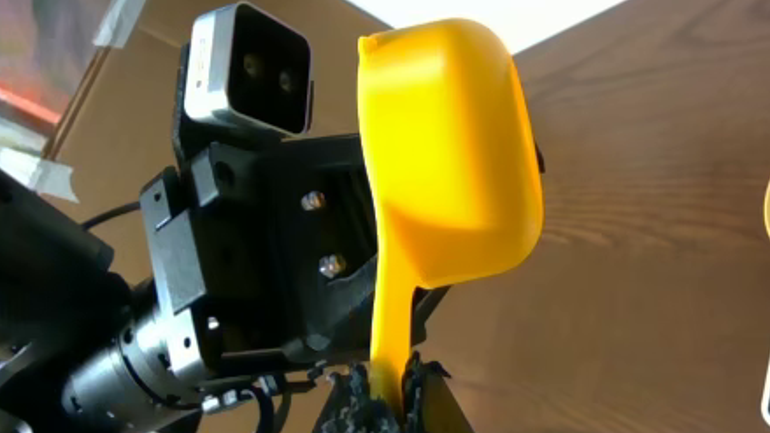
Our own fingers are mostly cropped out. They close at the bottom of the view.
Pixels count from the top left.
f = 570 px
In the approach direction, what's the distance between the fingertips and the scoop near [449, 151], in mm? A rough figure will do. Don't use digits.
Twenty-two millimetres.
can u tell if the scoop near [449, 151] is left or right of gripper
Right.
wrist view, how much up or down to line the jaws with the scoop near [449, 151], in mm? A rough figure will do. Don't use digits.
Up forty millimetres.
